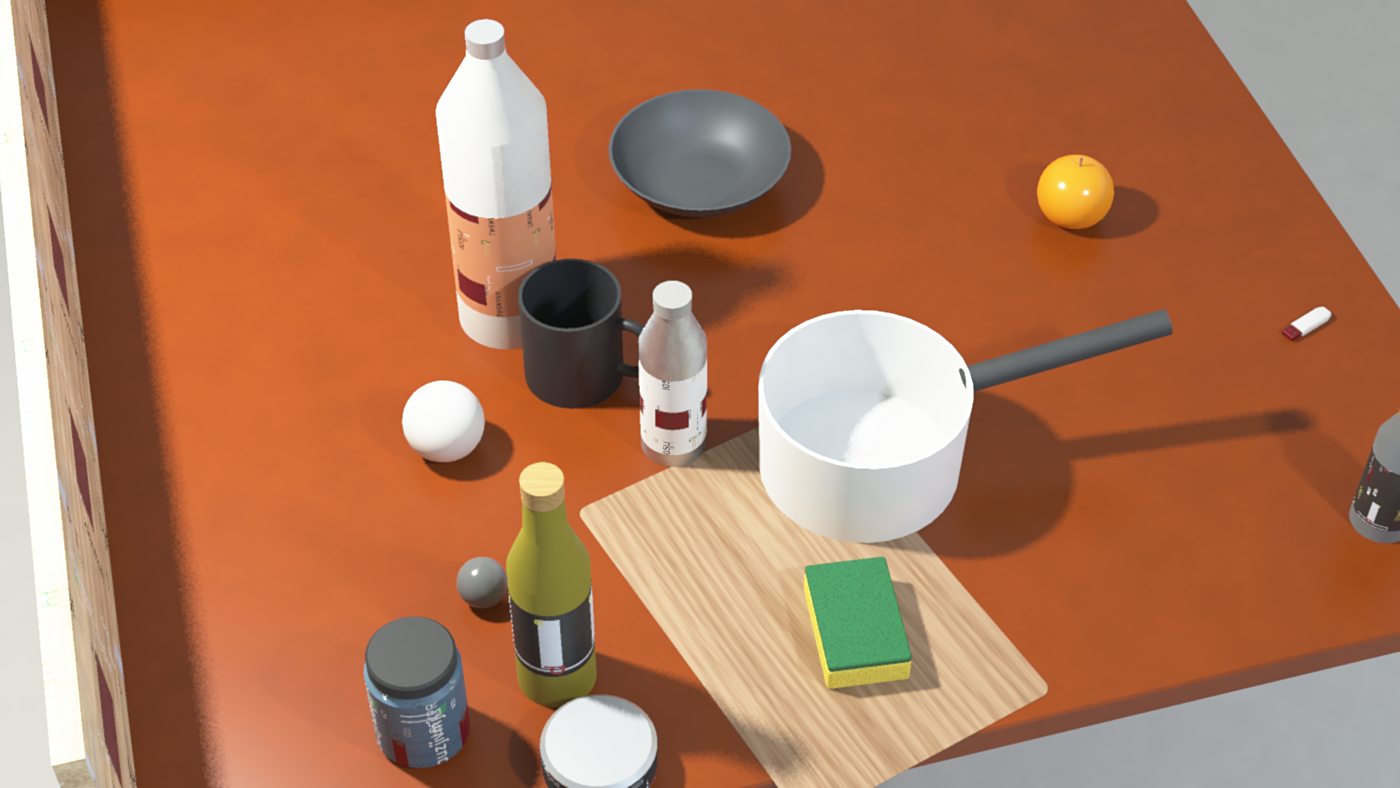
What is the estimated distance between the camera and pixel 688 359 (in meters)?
1.694

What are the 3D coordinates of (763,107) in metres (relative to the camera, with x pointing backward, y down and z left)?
(-2.026, -0.269, -0.060)

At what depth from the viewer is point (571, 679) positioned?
5.256 feet

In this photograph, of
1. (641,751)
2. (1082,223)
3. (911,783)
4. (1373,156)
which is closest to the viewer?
(641,751)

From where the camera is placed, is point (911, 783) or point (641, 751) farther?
point (911, 783)

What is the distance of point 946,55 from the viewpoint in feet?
7.040

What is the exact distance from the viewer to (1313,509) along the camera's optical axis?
1.755 metres

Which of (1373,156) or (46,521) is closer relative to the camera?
(46,521)

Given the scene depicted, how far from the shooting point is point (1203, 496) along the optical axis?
1.764 meters

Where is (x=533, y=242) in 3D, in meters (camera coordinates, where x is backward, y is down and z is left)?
(-1.794, -0.126, 0.138)

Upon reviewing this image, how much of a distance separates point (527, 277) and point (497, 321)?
2.65 inches

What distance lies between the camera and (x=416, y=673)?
152.0 cm

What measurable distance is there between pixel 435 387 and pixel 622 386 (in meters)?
0.174

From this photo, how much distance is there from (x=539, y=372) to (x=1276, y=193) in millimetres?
721

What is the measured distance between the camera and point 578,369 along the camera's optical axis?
179.2 centimetres

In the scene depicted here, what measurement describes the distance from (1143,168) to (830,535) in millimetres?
544

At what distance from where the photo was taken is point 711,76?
6.965ft
